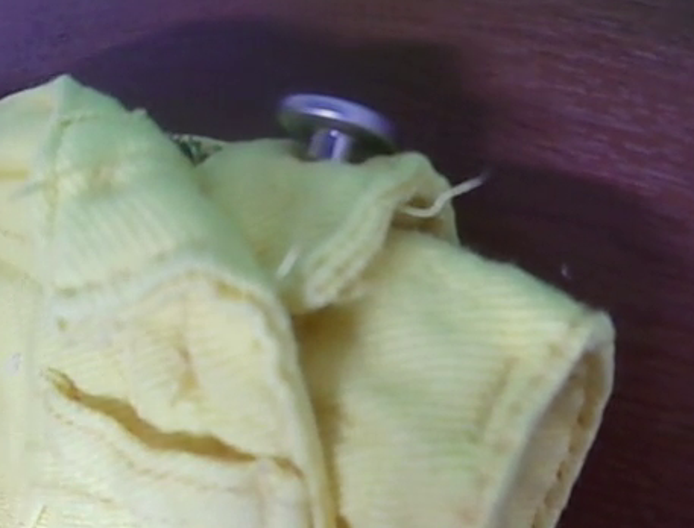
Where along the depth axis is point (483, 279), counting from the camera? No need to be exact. Approximately 0.08 meters.
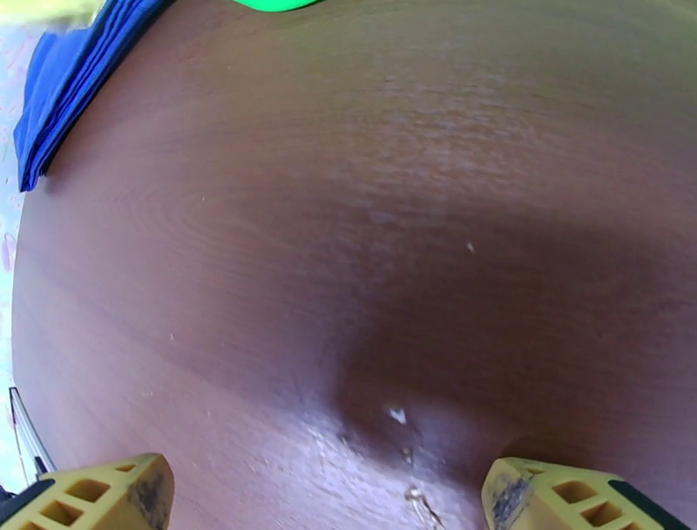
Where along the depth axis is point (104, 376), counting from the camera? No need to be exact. Approximately 0.19 meters.
